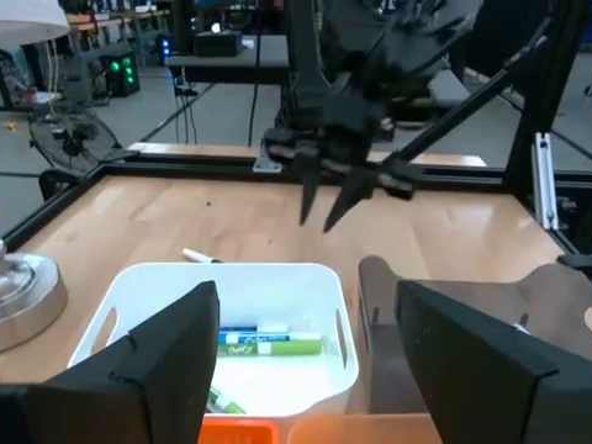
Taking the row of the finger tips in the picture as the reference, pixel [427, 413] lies below it.
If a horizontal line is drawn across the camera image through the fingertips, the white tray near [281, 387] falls below it.
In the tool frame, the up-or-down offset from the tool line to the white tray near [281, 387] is 19.1 cm down.
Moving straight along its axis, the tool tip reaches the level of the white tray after 17.6 cm.
